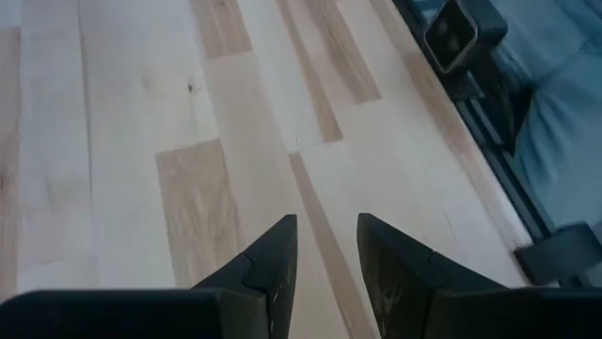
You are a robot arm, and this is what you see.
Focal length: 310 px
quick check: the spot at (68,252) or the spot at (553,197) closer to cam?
the spot at (68,252)
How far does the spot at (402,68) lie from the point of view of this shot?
26.0 cm
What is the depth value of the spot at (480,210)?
21.5 cm
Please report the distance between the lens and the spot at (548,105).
25.7 cm
